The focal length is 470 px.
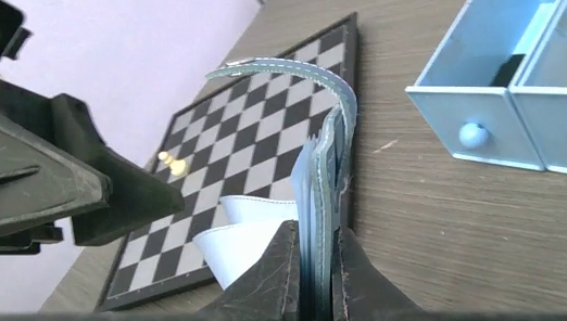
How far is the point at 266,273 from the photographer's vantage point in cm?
10.2

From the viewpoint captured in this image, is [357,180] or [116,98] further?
[116,98]

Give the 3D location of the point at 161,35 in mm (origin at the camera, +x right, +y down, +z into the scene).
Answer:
(-197, -204, 799)

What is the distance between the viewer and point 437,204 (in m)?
0.33

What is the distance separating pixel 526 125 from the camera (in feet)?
0.88

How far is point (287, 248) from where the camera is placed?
12.0 centimetres

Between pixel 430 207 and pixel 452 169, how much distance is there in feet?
0.12

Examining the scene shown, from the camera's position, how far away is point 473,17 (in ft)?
1.10

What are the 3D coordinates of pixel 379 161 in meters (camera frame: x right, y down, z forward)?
(0.083, 0.001, 0.400)

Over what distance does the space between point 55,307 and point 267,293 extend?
0.62m

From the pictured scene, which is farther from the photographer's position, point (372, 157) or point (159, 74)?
point (159, 74)

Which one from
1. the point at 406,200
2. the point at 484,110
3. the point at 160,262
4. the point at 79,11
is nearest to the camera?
the point at 484,110

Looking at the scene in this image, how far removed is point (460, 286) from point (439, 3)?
0.33 m

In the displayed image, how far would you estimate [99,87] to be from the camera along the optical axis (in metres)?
0.74

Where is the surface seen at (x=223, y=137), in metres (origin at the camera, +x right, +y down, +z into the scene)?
(-0.069, -0.027, 0.566)

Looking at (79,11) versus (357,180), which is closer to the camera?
(357,180)

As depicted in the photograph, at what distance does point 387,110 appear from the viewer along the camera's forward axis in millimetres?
436

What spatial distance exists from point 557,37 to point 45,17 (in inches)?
26.23

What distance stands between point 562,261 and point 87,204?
250mm

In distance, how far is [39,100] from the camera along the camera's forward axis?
0.31 metres

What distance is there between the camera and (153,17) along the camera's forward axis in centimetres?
79.0

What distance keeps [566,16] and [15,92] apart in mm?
331

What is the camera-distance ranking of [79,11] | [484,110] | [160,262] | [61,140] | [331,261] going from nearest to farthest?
[331,261], [484,110], [61,140], [160,262], [79,11]
